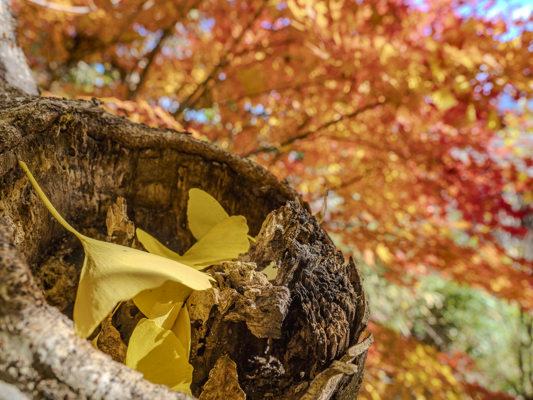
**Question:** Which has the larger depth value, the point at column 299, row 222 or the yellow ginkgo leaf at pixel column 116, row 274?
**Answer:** the point at column 299, row 222

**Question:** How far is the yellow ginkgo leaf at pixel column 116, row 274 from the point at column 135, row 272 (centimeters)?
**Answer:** 0.8 centimeters

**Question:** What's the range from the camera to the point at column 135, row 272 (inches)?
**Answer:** 5.0 inches

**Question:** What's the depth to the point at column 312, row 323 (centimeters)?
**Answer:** 15.6 centimeters

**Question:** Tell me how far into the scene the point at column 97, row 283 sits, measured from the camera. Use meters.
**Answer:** 0.125 meters

